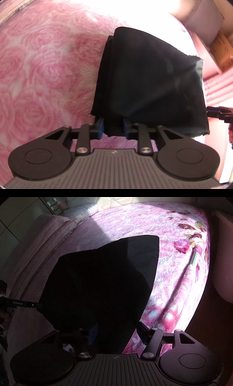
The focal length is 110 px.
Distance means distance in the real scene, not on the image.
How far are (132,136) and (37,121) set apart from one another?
13.1 cm

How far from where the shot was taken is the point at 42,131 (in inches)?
4.84

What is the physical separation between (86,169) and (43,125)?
119 millimetres

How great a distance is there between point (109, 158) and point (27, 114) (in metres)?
0.143

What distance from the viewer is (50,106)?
139mm

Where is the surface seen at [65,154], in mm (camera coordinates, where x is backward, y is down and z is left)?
(-54, 34, 30)

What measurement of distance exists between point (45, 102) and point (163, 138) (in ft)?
0.509

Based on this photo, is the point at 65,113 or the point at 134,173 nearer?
the point at 134,173

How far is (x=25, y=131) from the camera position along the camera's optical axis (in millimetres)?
113

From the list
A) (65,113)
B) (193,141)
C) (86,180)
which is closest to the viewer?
(86,180)

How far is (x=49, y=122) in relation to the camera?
13.1cm

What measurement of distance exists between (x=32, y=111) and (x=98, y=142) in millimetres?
112

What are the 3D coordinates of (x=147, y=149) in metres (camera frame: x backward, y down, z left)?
(-0.062, 0.034, -0.020)

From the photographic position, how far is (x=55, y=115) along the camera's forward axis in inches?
5.43

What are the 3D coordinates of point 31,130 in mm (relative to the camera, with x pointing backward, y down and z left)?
(-117, 49, 120)

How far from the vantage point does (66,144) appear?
0.239 ft

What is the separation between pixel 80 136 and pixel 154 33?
36.6 centimetres

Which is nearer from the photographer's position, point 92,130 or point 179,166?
point 179,166

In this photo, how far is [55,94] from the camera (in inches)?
5.81

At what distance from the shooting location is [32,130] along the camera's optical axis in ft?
0.386

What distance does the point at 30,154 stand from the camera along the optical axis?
0.045 metres

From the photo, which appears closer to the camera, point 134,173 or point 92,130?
point 134,173

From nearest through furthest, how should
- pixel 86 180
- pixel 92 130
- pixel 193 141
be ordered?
pixel 86 180
pixel 193 141
pixel 92 130
